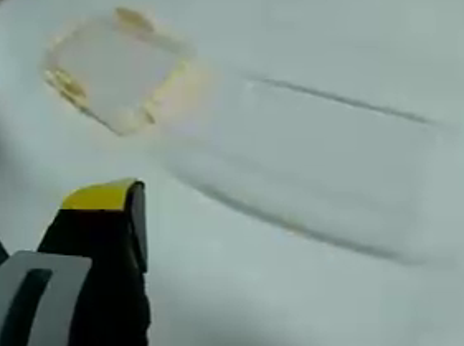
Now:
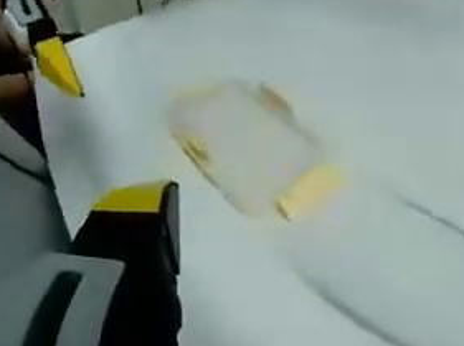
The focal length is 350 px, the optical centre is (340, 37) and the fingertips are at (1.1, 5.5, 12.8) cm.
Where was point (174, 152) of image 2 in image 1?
[53, 97]
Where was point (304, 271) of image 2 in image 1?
[175, 167]
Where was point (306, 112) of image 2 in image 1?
[167, 26]
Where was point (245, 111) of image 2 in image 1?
[113, 42]
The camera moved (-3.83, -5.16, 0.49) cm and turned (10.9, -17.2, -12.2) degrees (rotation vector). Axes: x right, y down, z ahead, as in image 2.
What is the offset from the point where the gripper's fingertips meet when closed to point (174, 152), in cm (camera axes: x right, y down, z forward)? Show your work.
Match in image 1: (53, 97)
Lens distortion: too large to triangulate
Estimated depth ≈ 29.7 cm
Right of the camera ≈ -16.1 cm
Down from the camera ≈ 11.1 cm
From the fingertips = (right, down, depth) − fingertips = (-16.1, 11.1, 29.7) − (1.1, 5.5, 12.8) = (-17.2, 5.6, 16.9) cm
Would the fingertips close on that exact spot? no
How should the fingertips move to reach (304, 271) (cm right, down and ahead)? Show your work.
Match in image 1: (175, 167)
Lens distortion: too large to triangulate
Estimated depth ≈ 20.7 cm
Right of the camera ≈ -2.6 cm
Down from the camera ≈ 16.6 cm
From the fingertips = (right, down, depth) − fingertips = (-2.6, 16.6, 20.7) − (1.1, 5.5, 12.8) = (-3.7, 11.1, 7.9) cm
Would the fingertips close on that exact spot? no
